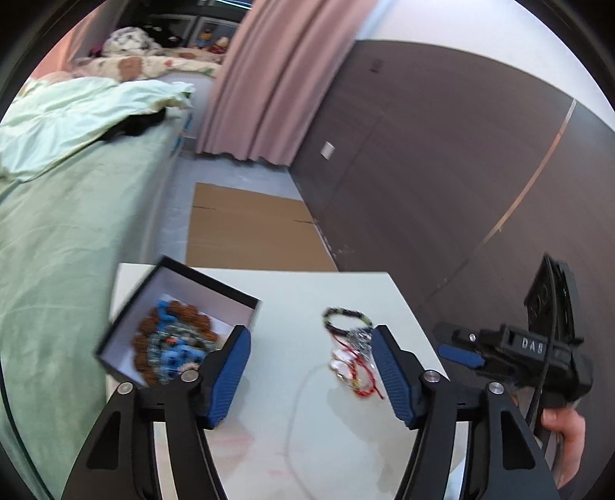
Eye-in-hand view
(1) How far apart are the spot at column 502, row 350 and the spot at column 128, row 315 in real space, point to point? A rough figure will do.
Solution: 0.29 metres
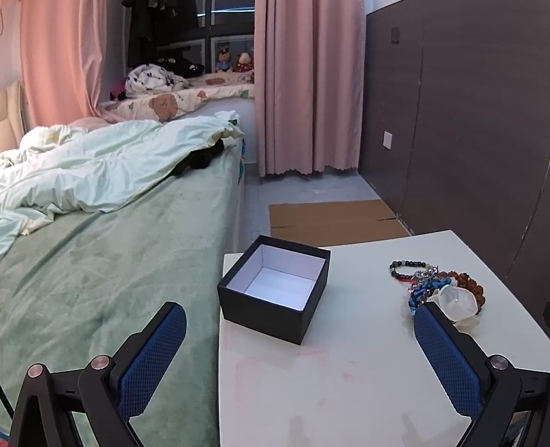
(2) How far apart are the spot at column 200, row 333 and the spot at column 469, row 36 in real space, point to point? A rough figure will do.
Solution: 1.14 metres
